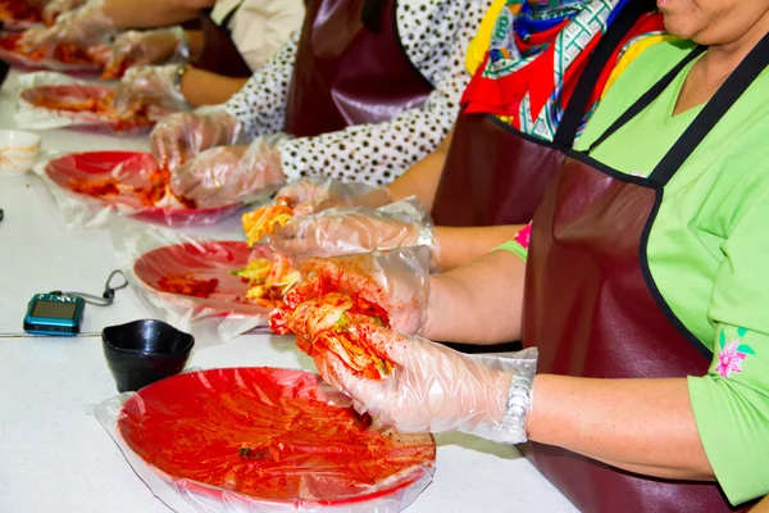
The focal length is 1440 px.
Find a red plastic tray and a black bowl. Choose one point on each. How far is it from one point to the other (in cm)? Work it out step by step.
Red plastic tray: pixel (276, 440), depth ≈ 167.8 cm
Black bowl: pixel (145, 352), depth ≈ 170.9 cm
Offset in the image plane ≈ 18.7 cm
Depth offset = 170.9 - 167.8 = 3.1 cm
Total distance = √(offset in the image plane² + depth offset²) = √(18.7² + 3.1²) = 19.0 cm
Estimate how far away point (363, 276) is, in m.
1.80
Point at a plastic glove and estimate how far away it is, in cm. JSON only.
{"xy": [438, 387], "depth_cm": 155.6}
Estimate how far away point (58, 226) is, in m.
2.32
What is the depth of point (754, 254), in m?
1.46
